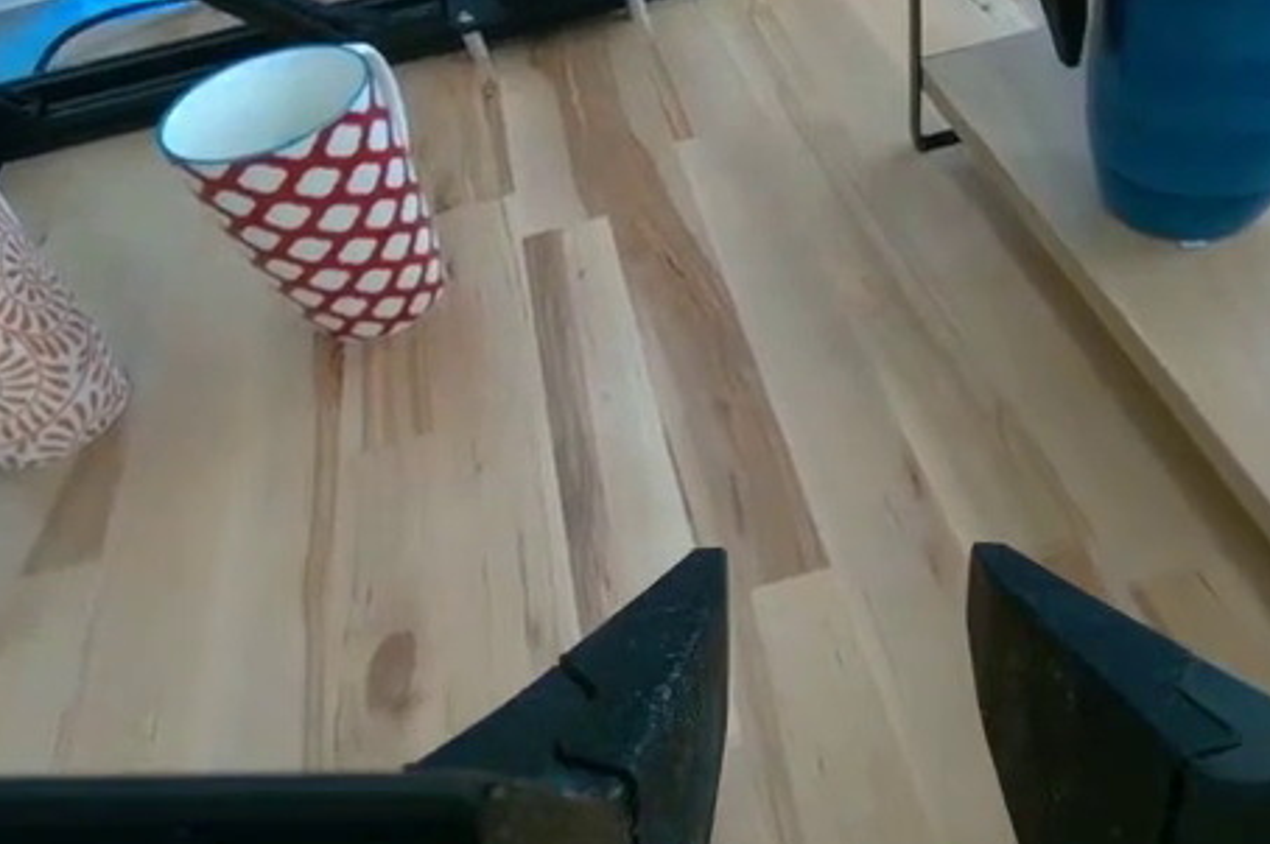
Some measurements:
### need width of the patterned mug located at 311,202
[a] 8.2 centimeters
[b] 13.7 centimeters
a

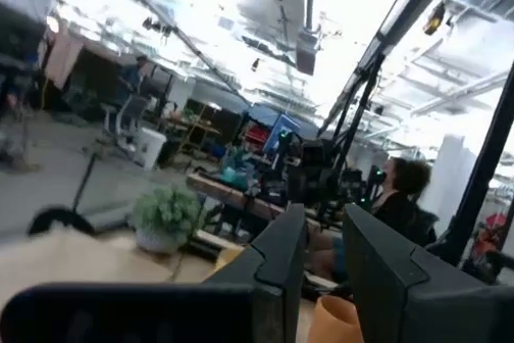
### need width of the potted plant located at 165,221
[a] 12.7 centimeters
[b] 20.0 centimeters
a

